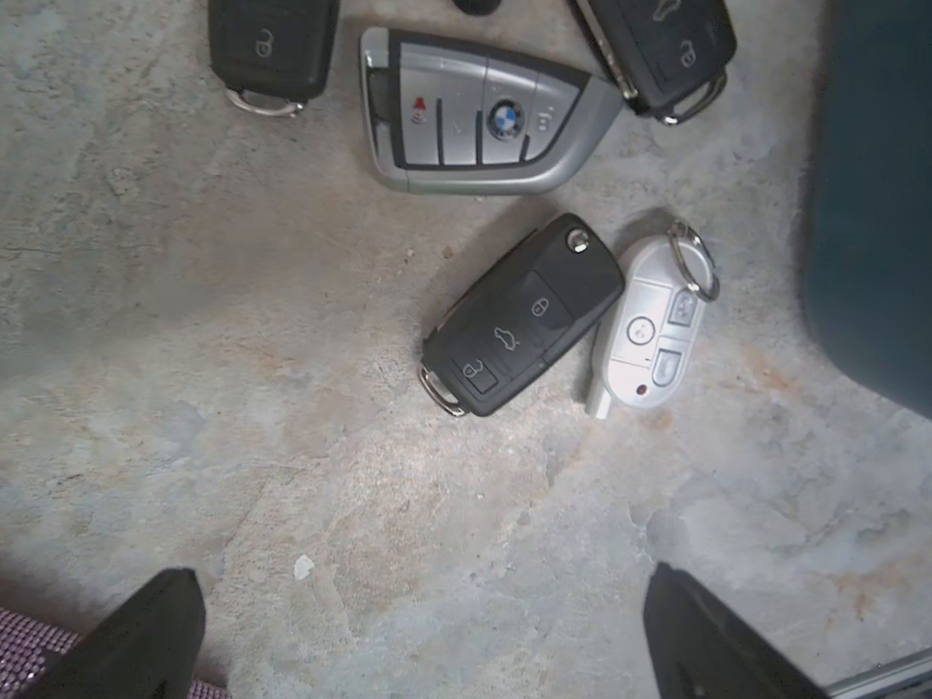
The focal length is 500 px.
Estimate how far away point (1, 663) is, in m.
0.140
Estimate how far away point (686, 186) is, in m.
0.163
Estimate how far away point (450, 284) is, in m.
0.164
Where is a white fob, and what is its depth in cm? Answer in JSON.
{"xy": [649, 328], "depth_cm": 16.0}
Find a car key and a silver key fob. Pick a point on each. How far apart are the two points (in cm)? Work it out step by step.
Car key: at (548, 290), depth ≈ 15.0 cm
Silver key fob: at (483, 121), depth ≈ 14.3 cm
Difference in the image plane ≈ 4.9 cm
Depth difference = 15.0 - 14.3 = 0.7 cm
Distance = √(difference in the image plane² + depth difference²) = √(4.9² + 0.7²) = 4.9 cm
